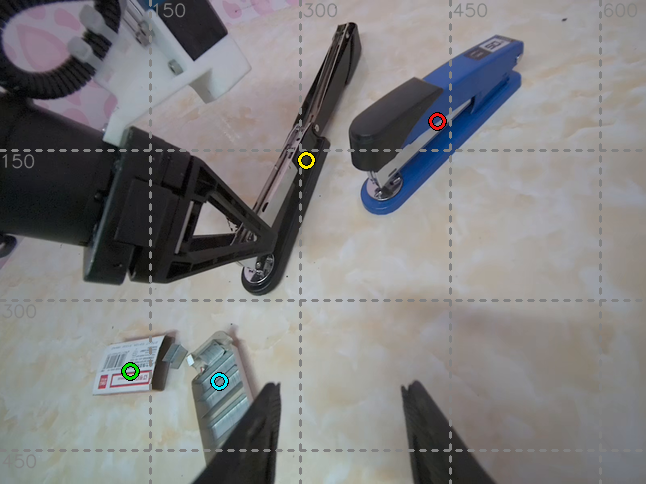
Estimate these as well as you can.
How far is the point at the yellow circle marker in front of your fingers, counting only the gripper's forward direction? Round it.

19 centimetres.

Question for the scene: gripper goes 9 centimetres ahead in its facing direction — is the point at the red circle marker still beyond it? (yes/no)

Yes.

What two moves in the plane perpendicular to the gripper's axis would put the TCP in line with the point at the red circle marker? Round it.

Right: 7 centimetres, then up: 7 centimetres.

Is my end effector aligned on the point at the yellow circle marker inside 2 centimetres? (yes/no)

No.

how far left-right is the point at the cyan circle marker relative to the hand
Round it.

Left: 8 centimetres.

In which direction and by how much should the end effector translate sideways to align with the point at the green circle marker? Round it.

Left: 17 centimetres.

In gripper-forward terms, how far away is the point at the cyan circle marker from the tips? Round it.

7 centimetres.

